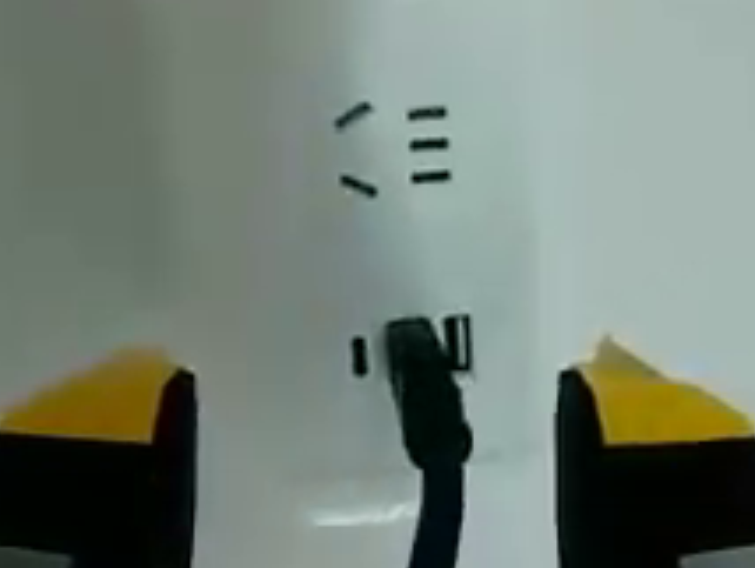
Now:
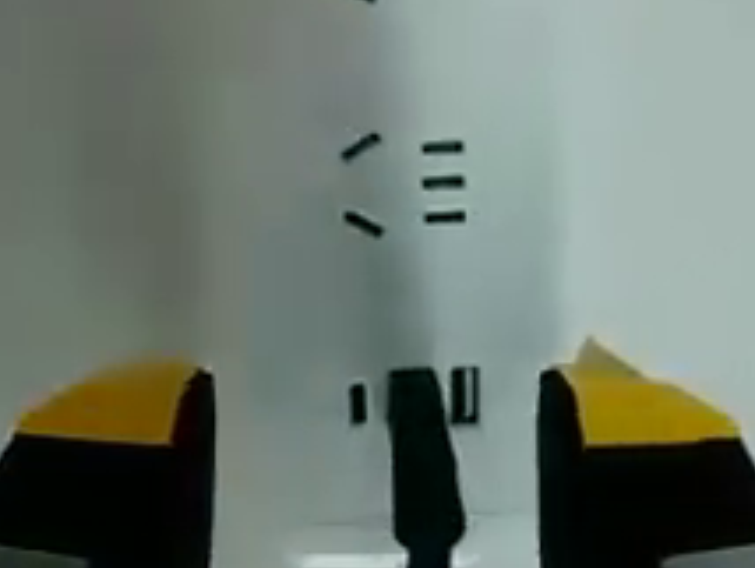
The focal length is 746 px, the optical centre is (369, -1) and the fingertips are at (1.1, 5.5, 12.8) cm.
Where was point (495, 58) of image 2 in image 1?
[471, 33]
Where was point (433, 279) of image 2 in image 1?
[423, 234]
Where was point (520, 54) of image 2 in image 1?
[493, 29]
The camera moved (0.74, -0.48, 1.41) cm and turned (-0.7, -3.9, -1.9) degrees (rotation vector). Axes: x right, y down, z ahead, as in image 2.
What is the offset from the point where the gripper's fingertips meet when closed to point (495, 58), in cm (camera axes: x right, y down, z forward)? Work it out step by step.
In image 1: (471, 33)
Lens distortion: small
Without the rotation = (471, 33) rotated by (0.7, 3.9, 1.9) degrees = (522, 28)
Disparity in y = 28 - 58 = -30 px
Pixels from centre = 28 - (-1) = 29 px
Depth = (focal length · move down - pixels from centre · move ahead) / disparity = (746 · (-0.48) - 29 · 1.41) / (-30) = (-358.08 - 40.89) / (-30) = -398.97 / (-30) = 13.3 cm
Right of the camera = (x - centre x) · depth / focal length = (495 - 369) · 13.3 / 746 = 2.2 cm
Down from the camera = (y - centre y) · depth / focal length = (58 - (-1)) · 13.3 / 746 = 1.1 cm
From the fingertips = (right, down, depth) - fingertips = (2.2, 1.1, 13.3) - (1.1, 5.5, 12.8) = (1.1, -4.4, 0.5) cm
Between the fingers? no
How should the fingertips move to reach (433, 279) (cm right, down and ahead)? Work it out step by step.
In image 1: (423, 234)
Lens distortion: too large to triangulate
Depth ≈ 12.9 cm
Right of the camera ≈ 1.2 cm
Down from the camera ≈ 5.1 cm
From the fingertips = (right, down, depth) - fingertips = (1.2, 5.1, 12.9) - (1.1, 5.5, 12.8) = (0.1, -0.4, 0.1) cm
Between the fingers? yes
